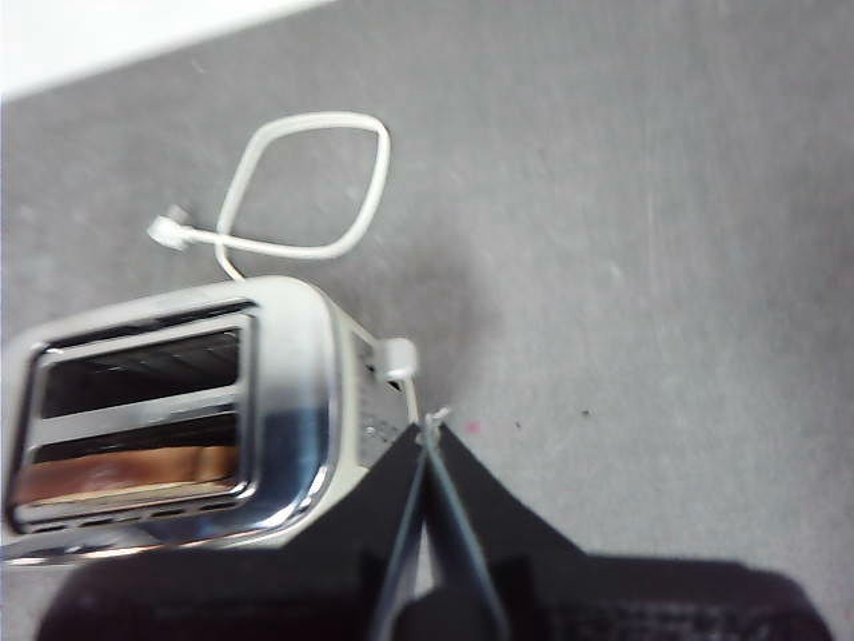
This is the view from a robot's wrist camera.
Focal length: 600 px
The planar move that aligns the end effector with the bread at (x=127, y=476) is 17.6 centimeters to the left and 13.5 centimeters down.
Looking through the camera, the bread at (x=127, y=476) is about 34.4 centimeters away.
